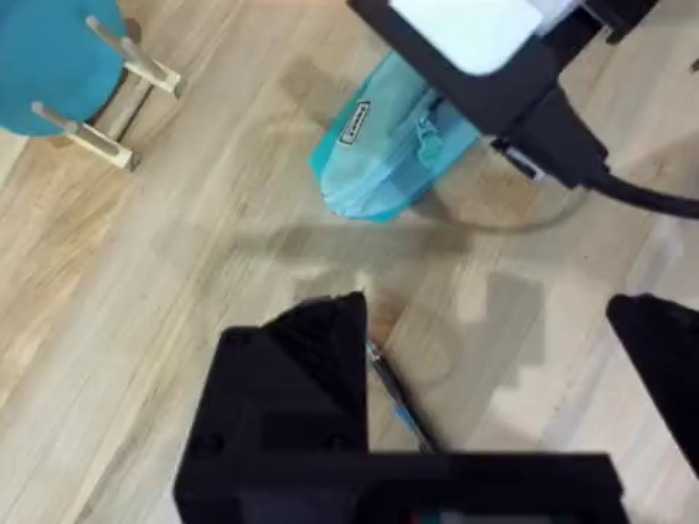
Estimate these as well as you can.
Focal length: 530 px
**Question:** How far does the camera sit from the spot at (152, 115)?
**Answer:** Approximately 16.6 inches.

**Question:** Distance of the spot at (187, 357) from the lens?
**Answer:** Approximately 16.1 inches.

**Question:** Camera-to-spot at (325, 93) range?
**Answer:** Approximately 16.4 inches.

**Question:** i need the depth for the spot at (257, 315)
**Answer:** Approximately 16.2 inches.

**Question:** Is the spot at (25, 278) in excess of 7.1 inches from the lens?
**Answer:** Yes.

